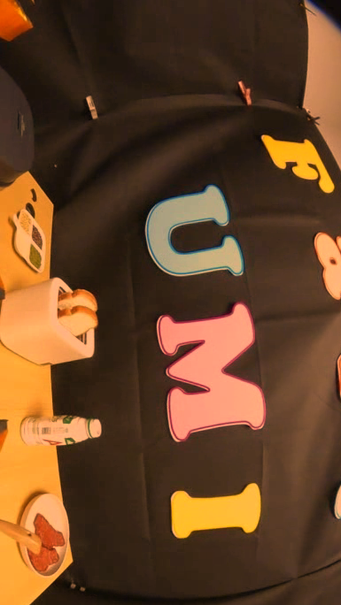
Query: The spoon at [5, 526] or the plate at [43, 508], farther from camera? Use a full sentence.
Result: Ranking the spoon at [5, 526] and the plate at [43, 508] by depth, the farther comes out as the plate.
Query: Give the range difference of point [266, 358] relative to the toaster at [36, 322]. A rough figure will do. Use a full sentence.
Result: From the viewpoint, point [266, 358] is farther than the toaster at [36, 322] by approximately 12 inches.
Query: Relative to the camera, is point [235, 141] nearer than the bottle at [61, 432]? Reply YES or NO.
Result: NO
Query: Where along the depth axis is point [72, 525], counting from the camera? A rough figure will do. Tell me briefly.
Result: The camera sees point [72, 525] at a depth of 26 inches.
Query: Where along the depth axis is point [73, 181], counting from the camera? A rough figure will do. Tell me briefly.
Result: The z-distance from the camera to point [73, 181] is 36 inches.
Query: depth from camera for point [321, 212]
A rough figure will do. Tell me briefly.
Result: The z-distance from the camera to point [321, 212] is 35 inches.
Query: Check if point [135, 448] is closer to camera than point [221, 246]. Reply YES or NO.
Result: YES
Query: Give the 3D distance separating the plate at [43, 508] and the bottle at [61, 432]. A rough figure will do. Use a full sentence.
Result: In the real scene, the plate at [43, 508] and the bottle at [61, 432] are separated by 9 inches, point to point.
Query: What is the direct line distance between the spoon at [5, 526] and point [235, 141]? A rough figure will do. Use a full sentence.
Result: Taking depth into account, the spoon at [5, 526] and point [235, 141] are 50 inches apart.
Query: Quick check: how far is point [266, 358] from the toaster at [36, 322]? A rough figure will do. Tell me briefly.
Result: Straight-line distance, point [266, 358] to the toaster at [36, 322]: 27 inches.
